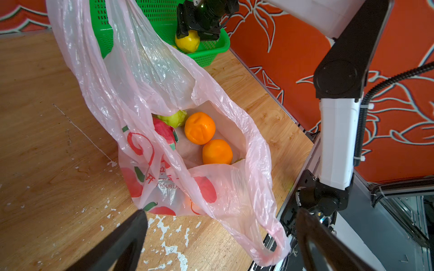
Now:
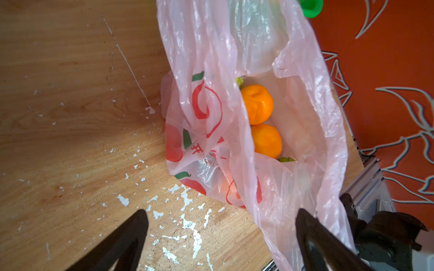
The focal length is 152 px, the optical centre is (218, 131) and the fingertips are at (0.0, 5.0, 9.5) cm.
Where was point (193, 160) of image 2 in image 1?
[151, 188]
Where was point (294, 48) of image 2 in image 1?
[200, 84]
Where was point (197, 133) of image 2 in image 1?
[144, 165]
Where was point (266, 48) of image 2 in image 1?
[185, 88]
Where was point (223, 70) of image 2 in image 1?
[135, 120]
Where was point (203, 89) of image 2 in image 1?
[132, 134]
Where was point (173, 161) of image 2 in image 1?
[137, 196]
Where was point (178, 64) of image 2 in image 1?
[109, 125]
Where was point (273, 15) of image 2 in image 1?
[180, 67]
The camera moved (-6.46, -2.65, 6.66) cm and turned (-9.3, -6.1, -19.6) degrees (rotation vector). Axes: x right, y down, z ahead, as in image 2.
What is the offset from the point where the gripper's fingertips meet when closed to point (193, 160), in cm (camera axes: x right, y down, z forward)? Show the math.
In image 1: (151, 188)
Lens distortion: small
Without the rotation = (151, 188) rotated by (9.3, 6.1, 19.6) degrees = (161, 139)
Disparity in x = 161 - 193 = -32 px
Pixels from centre = 161 - 218 = -57 px
Depth = (focal length · move right - pixels from centre · move ahead) / disparity = (152 · (-6.46) - (-57) · 6.66) / (-32) = (-981.92 - (-379.62)) / (-32) = -602.3 / (-32) = 18.8 cm
Right of the camera ≈ -3.2 cm
Down from the camera ≈ 3.3 cm
Offset = (right, down, depth) - fingertips = (-3.2, 3.3, 18.8) - (0.0, 5.0, 9.5) = (-3.2, -1.7, 9.3) cm
Between the fingers? no
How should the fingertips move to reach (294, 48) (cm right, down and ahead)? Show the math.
In image 1: (200, 84)
Lens distortion: small
Without the rotation = (200, 84) rotated by (9.3, 6.1, 19.6) degrees = (238, 55)
Disparity in x = 238 - 294 = -56 px
Pixels from centre = 238 - 218 = 20 px
Depth = (focal length · move right - pixels from centre · move ahead) / disparity = (152 · (-6.46) - 20 · 6.66) / (-56) = (-981.92 - 133.2) / (-56) = -1115.12 / (-56) = 19.9 cm
Right of the camera ≈ 9.9 cm
Down from the camera ≈ -10.1 cm
Offset = (right, down, depth) - fingertips = (9.9, -10.1, 19.9) - (0.0, 5.0, 9.5) = (9.9, -15.1, 10.4) cm
Between the fingers? no
